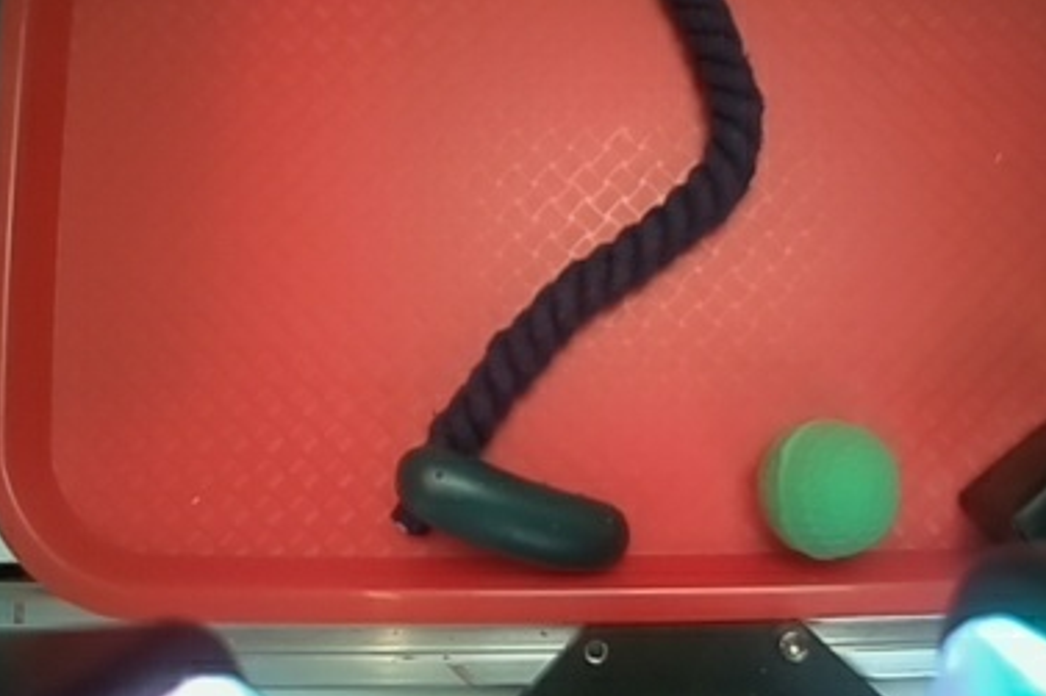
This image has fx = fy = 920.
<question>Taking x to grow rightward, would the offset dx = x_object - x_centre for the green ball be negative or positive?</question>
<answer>Positive</answer>
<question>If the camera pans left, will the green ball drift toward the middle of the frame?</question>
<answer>No</answer>
